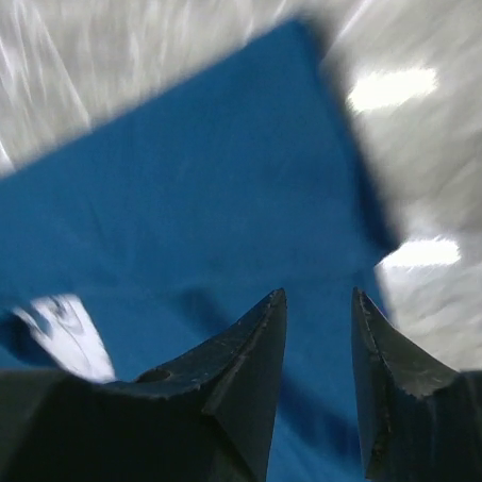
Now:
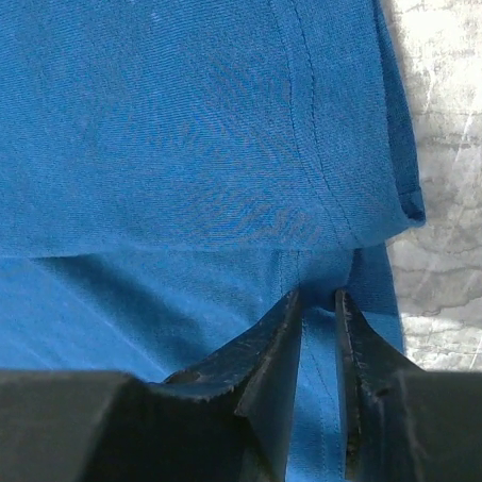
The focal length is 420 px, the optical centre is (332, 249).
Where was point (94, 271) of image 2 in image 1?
[193, 304]
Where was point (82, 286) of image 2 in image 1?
[185, 315]
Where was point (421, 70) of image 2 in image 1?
[382, 156]
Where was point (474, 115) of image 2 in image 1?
[417, 180]
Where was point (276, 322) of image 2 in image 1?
on the gripper
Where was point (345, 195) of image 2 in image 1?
[345, 237]
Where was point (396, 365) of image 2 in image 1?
on the gripper
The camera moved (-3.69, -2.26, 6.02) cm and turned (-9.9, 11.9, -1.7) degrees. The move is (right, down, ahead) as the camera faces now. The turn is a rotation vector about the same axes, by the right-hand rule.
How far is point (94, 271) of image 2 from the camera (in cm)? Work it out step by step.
Same point in image 1: (193, 304)
Lens distortion: small
With the camera's turn undone = (193, 304) rotated by (9.9, -11.9, 1.7) degrees = (88, 227)
Parallax in y = 227 - 271 = -44 px
Pixels from centre = 227 - 249 = -22 px
Depth = (focal length * move down - pixels from centre * move ahead) / parallax = (420 * (-2.26) - (-22) * 6.02) / (-44) = (-949.2 - (-132.44)) / (-44) = -816.76 / (-44) = 18.6 cm
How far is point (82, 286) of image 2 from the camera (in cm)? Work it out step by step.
Same point in image 1: (185, 315)
Lens distortion: small
With the camera's turn undone = (185, 315) rotated by (9.9, -11.9, 1.7) degrees = (79, 238)
Parallax in y = 238 - 286 = -48 px
Pixels from centre = 238 - 249 = -11 px
Depth = (focal length * move down - pixels from centre * move ahead) / parallax = (420 * (-2.26) - (-11) * 6.02) / (-48) = (-949.2 - (-66.22)) / (-48) = -882.98 / (-48) = 18.4 cm
